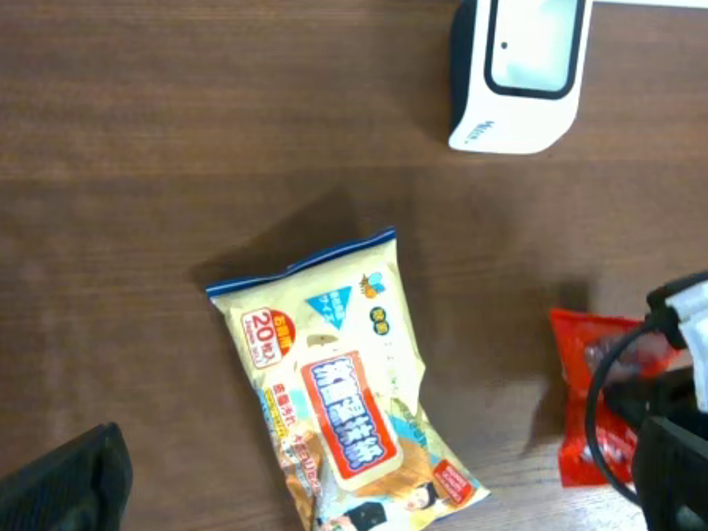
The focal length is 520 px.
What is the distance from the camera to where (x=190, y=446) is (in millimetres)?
370

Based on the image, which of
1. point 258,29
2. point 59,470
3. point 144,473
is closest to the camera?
point 59,470

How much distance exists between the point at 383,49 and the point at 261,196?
160mm

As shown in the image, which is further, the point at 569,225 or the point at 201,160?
the point at 569,225

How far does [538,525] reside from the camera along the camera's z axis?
411 millimetres

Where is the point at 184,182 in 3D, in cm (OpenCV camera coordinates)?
(-12.4, -6.1, 38.6)

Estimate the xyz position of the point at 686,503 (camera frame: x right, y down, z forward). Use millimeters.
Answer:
(52, 37, 76)

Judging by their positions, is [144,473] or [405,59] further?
[405,59]

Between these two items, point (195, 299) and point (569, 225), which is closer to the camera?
point (195, 299)

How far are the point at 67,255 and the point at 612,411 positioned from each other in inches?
15.74

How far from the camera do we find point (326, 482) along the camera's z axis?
13.54 inches

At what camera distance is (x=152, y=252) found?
378 millimetres

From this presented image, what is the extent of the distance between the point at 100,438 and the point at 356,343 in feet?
0.88

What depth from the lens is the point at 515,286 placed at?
426 millimetres

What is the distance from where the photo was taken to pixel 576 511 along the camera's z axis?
0.42 metres

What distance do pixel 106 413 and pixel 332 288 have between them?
17.8 cm

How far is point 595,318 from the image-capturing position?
378 mm

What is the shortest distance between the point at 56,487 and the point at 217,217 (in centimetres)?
32.3

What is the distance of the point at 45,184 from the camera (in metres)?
0.37

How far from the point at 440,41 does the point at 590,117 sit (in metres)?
0.15

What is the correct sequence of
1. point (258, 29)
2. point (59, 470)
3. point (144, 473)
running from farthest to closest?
1. point (258, 29)
2. point (144, 473)
3. point (59, 470)

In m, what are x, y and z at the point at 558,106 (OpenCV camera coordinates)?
(0.154, -0.119, 0.376)

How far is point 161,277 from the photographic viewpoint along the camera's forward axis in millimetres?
377
